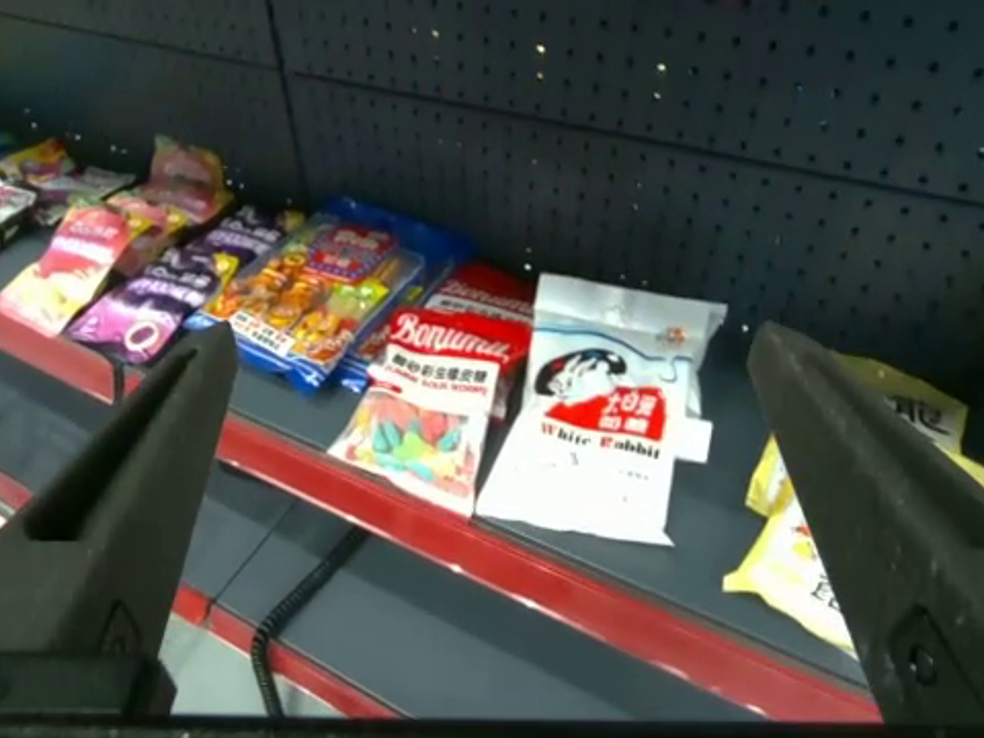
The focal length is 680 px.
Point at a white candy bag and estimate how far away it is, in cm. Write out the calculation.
Pixel: (607, 427)
Edge pixels: (525, 395), (710, 430)
Size in the image = sqrt((710 - 525)^2 + (430 - 395)^2) = 188 px
Physical size ≈ 14.1 cm
Distance from the camera = focal length * physical size / size in the image = 680 * 14.1 / 188 = 51.0 cm
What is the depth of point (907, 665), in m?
0.082
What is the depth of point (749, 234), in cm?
56.4
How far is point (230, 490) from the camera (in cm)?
99.3
